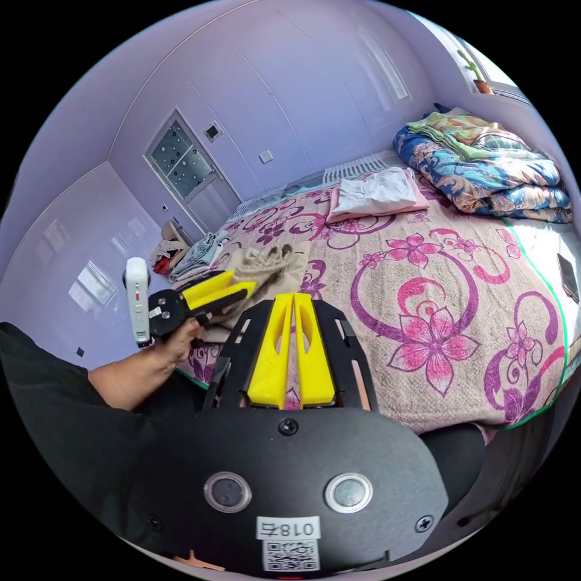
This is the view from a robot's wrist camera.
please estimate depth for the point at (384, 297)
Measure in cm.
24.8cm.
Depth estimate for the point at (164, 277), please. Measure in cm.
205.2cm.
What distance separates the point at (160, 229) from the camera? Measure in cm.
199.7cm.
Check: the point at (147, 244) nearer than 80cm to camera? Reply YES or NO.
NO.
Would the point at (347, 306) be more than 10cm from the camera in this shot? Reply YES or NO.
YES.
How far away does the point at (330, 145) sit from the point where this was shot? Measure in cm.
93.7cm.
